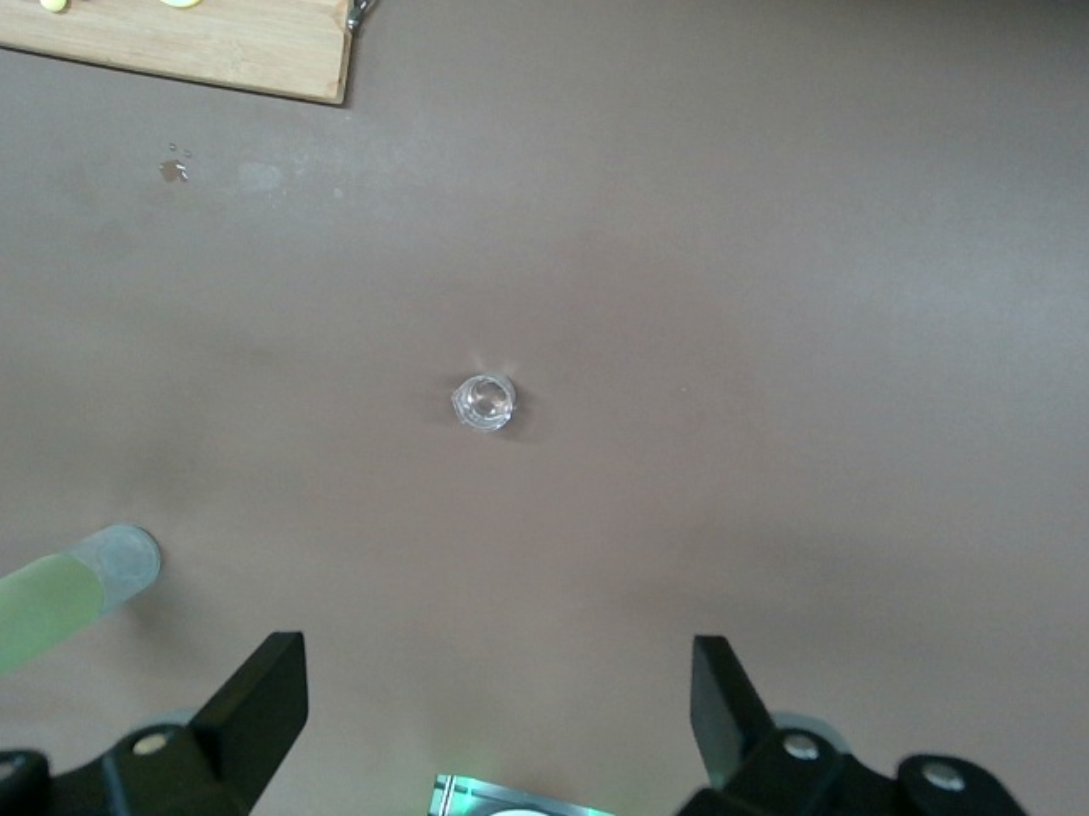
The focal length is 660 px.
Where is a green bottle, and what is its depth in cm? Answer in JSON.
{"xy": [60, 597], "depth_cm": 54.1}
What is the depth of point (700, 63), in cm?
56.3
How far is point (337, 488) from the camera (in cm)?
64.3
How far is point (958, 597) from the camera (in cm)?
63.0
